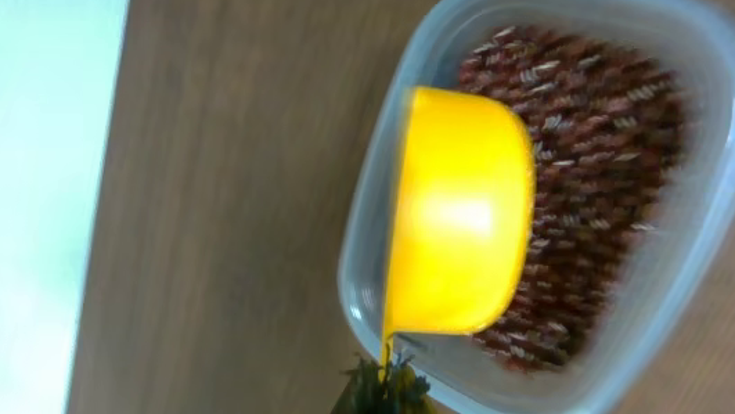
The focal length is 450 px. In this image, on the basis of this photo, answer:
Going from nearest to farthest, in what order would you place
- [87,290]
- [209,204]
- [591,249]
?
[591,249], [209,204], [87,290]

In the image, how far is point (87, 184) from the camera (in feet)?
1.312

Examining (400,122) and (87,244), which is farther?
(87,244)

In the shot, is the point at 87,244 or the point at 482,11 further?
the point at 87,244

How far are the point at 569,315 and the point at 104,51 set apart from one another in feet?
1.268

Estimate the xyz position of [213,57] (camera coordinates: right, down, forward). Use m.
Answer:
(-0.109, -0.106, 0.327)

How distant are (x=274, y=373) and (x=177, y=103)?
0.701 feet

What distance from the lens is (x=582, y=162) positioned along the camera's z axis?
17.3 cm

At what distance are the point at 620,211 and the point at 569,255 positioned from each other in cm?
2.7

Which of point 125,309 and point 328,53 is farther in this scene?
point 125,309

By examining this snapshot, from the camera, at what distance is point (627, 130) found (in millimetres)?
162

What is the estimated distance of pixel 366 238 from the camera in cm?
19.2

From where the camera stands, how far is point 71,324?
1.438ft

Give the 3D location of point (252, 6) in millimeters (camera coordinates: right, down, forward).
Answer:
(-76, -134, 306)

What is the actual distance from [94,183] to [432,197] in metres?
0.387

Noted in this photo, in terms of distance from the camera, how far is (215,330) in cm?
34.6

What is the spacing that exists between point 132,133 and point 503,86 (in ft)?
1.037

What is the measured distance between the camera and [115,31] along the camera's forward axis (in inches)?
14.57

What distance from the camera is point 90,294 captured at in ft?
1.399

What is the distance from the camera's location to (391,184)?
0.188 m

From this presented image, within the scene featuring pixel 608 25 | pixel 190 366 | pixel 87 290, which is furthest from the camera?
pixel 87 290

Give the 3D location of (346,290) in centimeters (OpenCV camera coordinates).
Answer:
(-0.9, 3.6, 19.3)

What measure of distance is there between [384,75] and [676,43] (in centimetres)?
15.3
